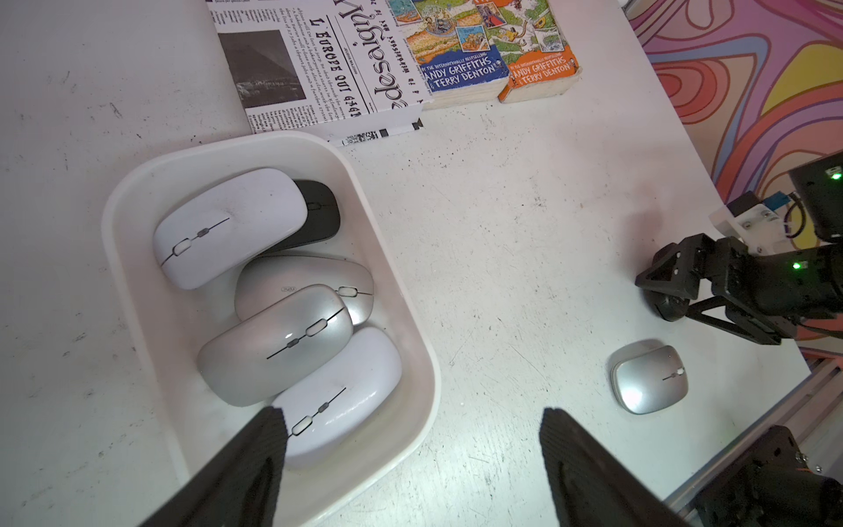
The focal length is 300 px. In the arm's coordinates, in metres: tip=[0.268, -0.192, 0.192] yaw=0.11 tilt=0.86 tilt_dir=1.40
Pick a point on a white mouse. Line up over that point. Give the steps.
White mouse: pixel (326, 405)
Where the gripper would land: (364, 393)
Gap right in the picture ≈ -0.028 m
Gap up in the picture ≈ -0.008 m
Picture right, in the arm's axes = (cos(yaw), sin(yaw)) = (cos(0.11), sin(0.11)) = (0.994, 0.110)
Picture up, in the arm's axes = (-sin(yaw), cos(yaw)) = (-0.110, 0.994)
Move = gap right × picture right + gap up × picture up = -0.028 × (0.994, 0.110) + (-0.008) × (-0.110, 0.994) = (-0.027, -0.011) m
Target = tip + move = (0.268, -0.192) + (-0.027, -0.011) = (0.241, -0.203) m
Distance to move = √((-0.027)² + (-0.011)²) = 0.029 m
Lined up to begin with (within 0.02 m)? 0.029 ≥ 0.02, so no
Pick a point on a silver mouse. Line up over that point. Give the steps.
Silver mouse: pixel (648, 377)
Where the gripper would land: (364, 393)
Gap right in the picture ≈ 0.313 m
Gap up in the picture ≈ 0.008 m
Picture right, in the arm's axes = (cos(yaw), sin(yaw)) = (cos(0.11), sin(0.11)) = (0.994, 0.110)
Picture up, in the arm's axes = (-sin(yaw), cos(yaw)) = (-0.110, 0.994)
Move = gap right × picture right + gap up × picture up = 0.313 × (0.994, 0.110) + 0.008 × (-0.110, 0.994) = (0.310, 0.042) m
Target = tip + move = (0.268, -0.192) + (0.310, 0.042) = (0.578, -0.150) m
Distance to move = √(0.310² + 0.042²) = 0.313 m
Lined up to begin with (within 0.02 m)? 0.313 ≥ 0.02, so no
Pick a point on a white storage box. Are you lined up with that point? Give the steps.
White storage box: pixel (136, 213)
Where the gripper would land: (364, 393)
Gap right in the picture ≈ -0.168 m
Gap up in the picture ≈ 0.113 m
Picture right, in the arm's axes = (cos(yaw), sin(yaw)) = (cos(0.11), sin(0.11)) = (0.994, 0.110)
Picture up, in the arm's axes = (-sin(yaw), cos(yaw)) = (-0.110, 0.994)
Move = gap right × picture right + gap up × picture up = -0.168 × (0.994, 0.110) + 0.113 × (-0.110, 0.994) = (-0.179, 0.094) m
Target = tip + move = (0.268, -0.192) + (-0.179, 0.094) = (0.089, -0.098) m
Distance to move = √((-0.179)² + 0.094²) = 0.202 m
Lined up (within 0.02 m)? 0.202 ≥ 0.02, so no
